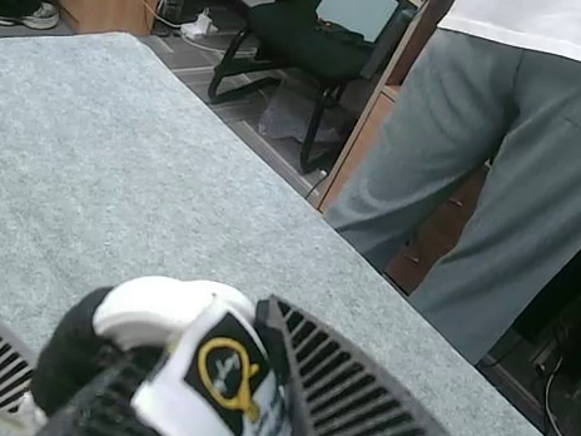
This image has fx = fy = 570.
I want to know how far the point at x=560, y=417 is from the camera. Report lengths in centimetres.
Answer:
around 151.8 centimetres
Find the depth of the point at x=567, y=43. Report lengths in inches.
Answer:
around 28.3 inches
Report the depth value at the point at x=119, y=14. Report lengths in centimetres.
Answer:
around 202.9 centimetres
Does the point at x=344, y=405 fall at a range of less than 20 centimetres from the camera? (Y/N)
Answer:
Y
